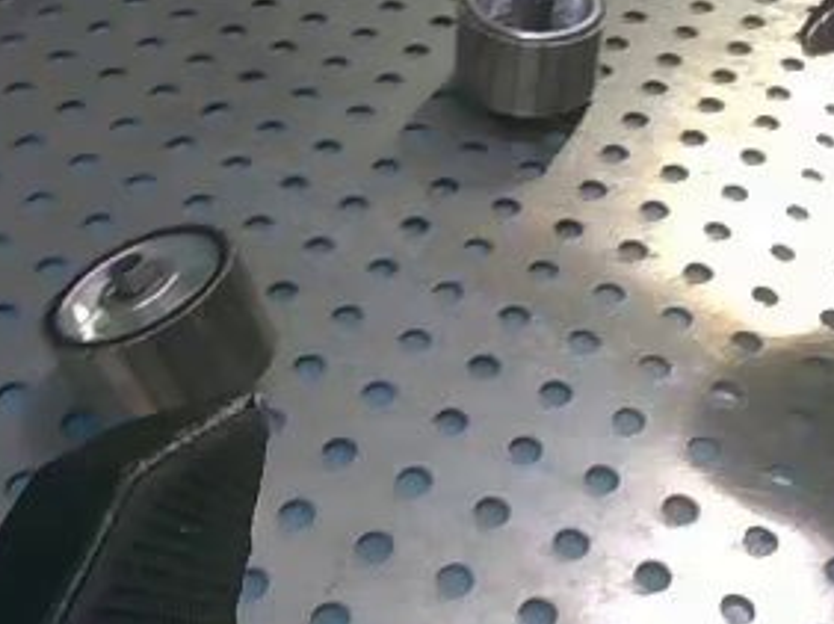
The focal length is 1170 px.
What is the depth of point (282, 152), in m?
0.28
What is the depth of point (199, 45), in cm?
30.7
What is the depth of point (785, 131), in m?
0.30
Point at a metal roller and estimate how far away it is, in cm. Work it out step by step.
Pixel: (164, 326)
Edges: (66, 377), (252, 285)
Span in the image = √((252 - 66)² + (377 - 285)²) = 208 px
True span ≈ 3.6 cm
Depth = focal length × true span / span in the image = 1170 × 3.6 / 208 = 20.2 cm
